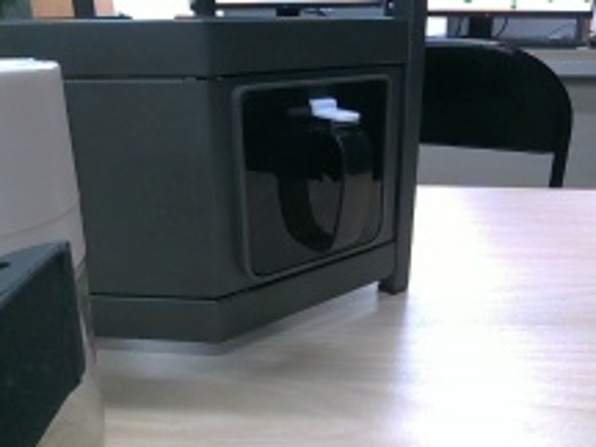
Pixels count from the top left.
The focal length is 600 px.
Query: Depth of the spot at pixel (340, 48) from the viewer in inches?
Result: 8.8
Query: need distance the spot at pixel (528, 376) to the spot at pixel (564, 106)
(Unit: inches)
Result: 31.5
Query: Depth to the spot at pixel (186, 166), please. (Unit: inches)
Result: 8.2
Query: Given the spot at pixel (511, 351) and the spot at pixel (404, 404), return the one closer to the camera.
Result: spot at pixel (404, 404)
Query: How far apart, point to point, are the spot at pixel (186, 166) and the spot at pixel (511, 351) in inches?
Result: 6.8
